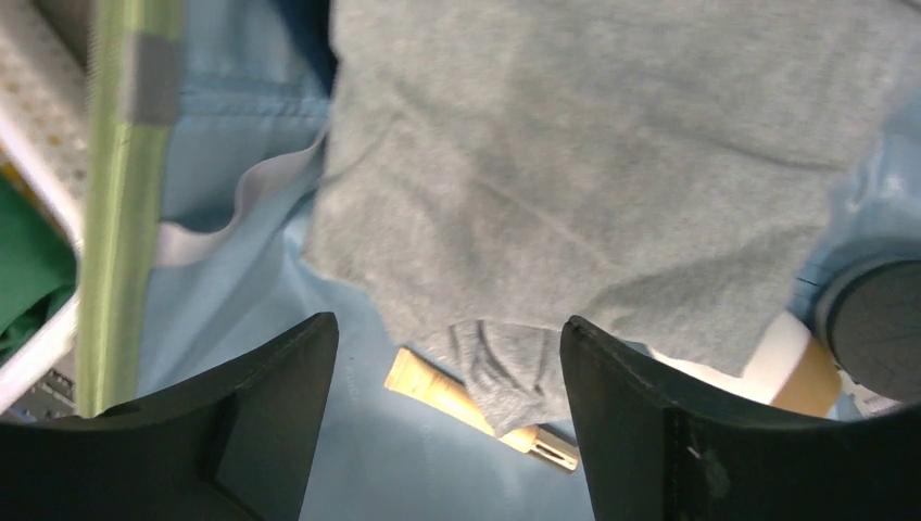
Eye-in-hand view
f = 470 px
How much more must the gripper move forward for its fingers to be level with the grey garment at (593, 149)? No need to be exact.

~3 inches

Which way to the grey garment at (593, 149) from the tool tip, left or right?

Right

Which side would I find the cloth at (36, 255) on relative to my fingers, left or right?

Left

